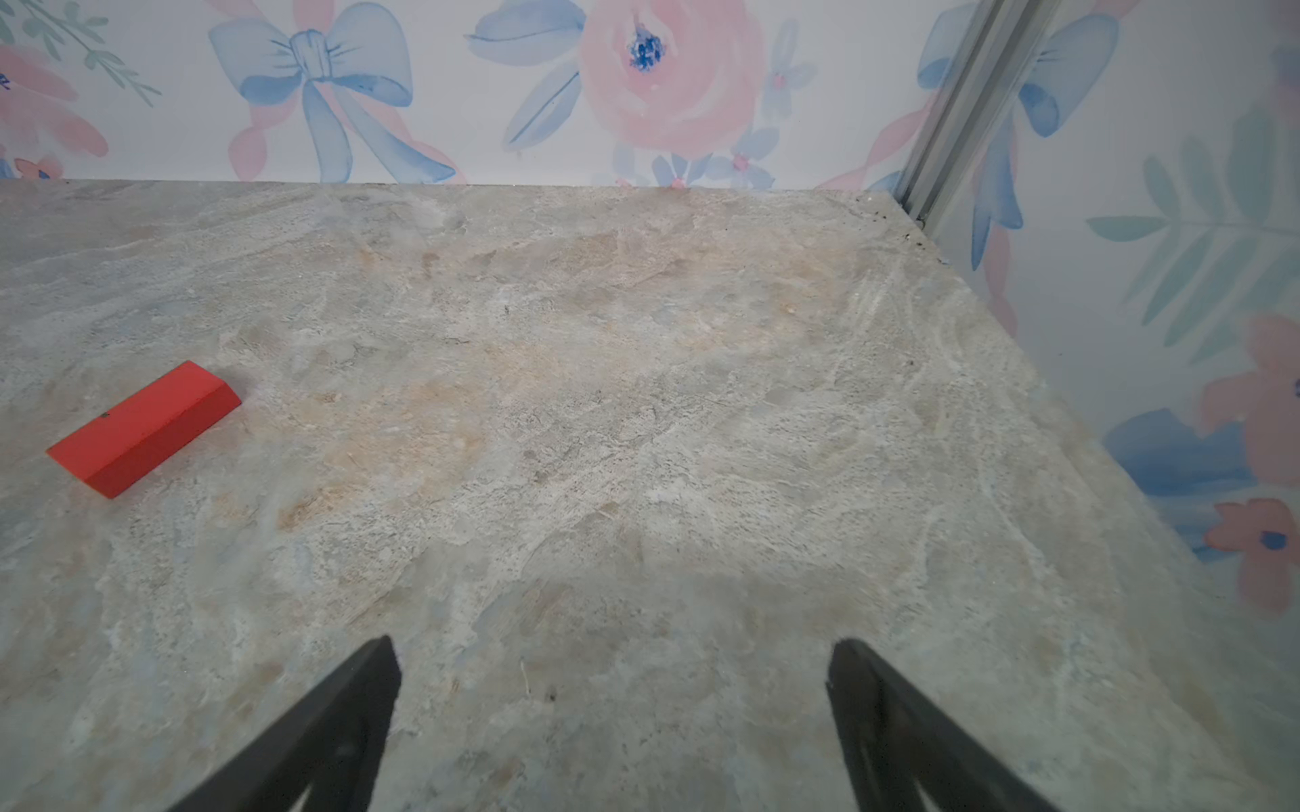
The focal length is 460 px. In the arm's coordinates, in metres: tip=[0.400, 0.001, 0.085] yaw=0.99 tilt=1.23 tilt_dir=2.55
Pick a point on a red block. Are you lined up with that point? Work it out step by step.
Red block: at (119, 446)
Spot straight below the gripper: (616, 741)
Error right in the image ≈ -0.216 m
Error up in the image ≈ 0.092 m
Image right, in the arm's axes = (cos(yaw), sin(yaw)) = (cos(0.99), sin(0.99)) = (0.549, 0.836)
Image up, in the arm's axes = (-sin(yaw), cos(yaw)) = (-0.836, 0.549)
Move = error right * image right + error up * image up = -0.216 * (0.549, 0.836) + 0.092 * (-0.836, 0.549) = (-0.195, -0.130) m
Target = tip + move = (0.400, 0.001) + (-0.195, -0.130) = (0.205, -0.129) m
Length of the move = sqrt((-0.195)^2 + (-0.130)^2) = 0.234 m
Lined up (within 0.02 m)? 0.234 >= 0.02, so no
